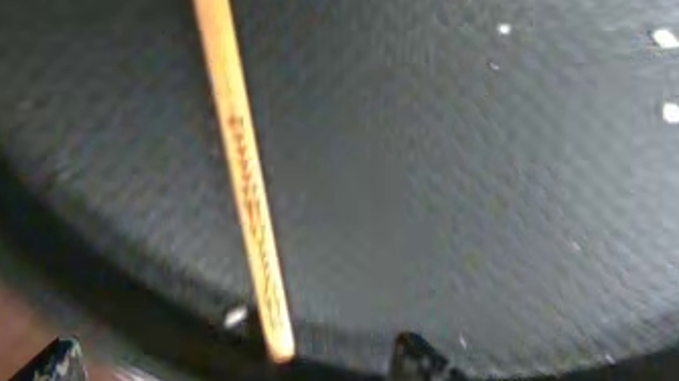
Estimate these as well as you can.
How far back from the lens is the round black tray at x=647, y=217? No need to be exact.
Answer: 21 centimetres
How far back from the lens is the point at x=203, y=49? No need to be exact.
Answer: 15 centimetres
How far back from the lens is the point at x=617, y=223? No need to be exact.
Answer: 21 centimetres
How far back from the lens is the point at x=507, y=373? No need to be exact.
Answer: 22 centimetres
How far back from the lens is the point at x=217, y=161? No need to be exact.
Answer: 17 centimetres
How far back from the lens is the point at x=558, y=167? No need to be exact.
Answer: 19 centimetres
